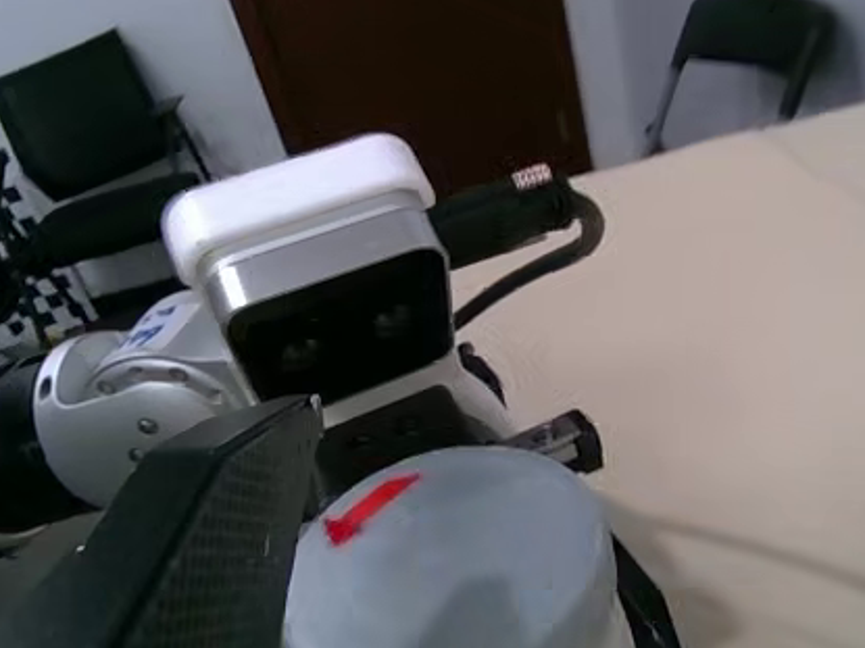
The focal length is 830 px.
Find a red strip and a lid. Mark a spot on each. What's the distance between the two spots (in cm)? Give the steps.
Red strip: pixel (347, 528), depth ≈ 13.4 cm
Lid: pixel (453, 586), depth ≈ 12.2 cm
Gap in the image plane ≈ 1.9 cm
Depth gap = 13.4 - 12.2 = 1.2 cm
Distance = √(gap in the image plane² + depth gap²) = √(1.9² + 1.2²) = 2.2 cm
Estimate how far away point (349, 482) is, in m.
0.174
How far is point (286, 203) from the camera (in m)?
0.152
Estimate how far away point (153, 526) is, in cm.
6.7
